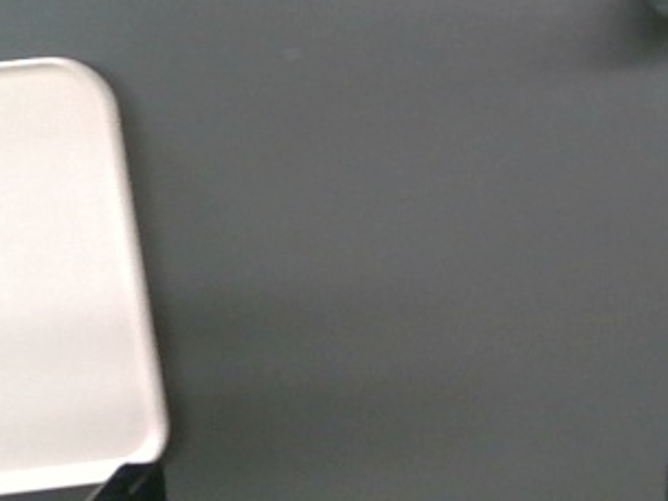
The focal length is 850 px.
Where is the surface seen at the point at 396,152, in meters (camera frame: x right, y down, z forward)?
(0.039, -0.061, 0.521)

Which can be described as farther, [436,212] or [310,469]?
[310,469]

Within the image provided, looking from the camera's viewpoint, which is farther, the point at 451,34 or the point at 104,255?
the point at 104,255

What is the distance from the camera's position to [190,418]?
0.565 m

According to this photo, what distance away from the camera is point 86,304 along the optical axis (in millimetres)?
552

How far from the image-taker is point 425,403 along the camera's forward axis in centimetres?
55.4

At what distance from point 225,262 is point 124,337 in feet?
0.258

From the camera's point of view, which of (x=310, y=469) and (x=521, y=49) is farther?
(x=310, y=469)

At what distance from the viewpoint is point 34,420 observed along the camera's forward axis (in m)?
0.571

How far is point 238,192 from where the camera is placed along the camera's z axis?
53.2 centimetres

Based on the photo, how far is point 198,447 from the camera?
569mm

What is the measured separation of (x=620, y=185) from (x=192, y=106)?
10.59 inches

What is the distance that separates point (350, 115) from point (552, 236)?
0.148 m

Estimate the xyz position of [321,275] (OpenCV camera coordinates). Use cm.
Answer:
(-0.6, 1.5, 54.0)

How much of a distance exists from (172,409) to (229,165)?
160mm

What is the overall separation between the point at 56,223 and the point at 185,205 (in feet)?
0.257

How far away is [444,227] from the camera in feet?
1.735

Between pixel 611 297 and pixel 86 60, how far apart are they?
0.355 meters

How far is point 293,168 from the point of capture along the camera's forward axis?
527mm

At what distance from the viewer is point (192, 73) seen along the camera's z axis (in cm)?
51.8

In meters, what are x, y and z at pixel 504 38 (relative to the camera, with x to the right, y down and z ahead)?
(0.103, -0.129, 0.501)
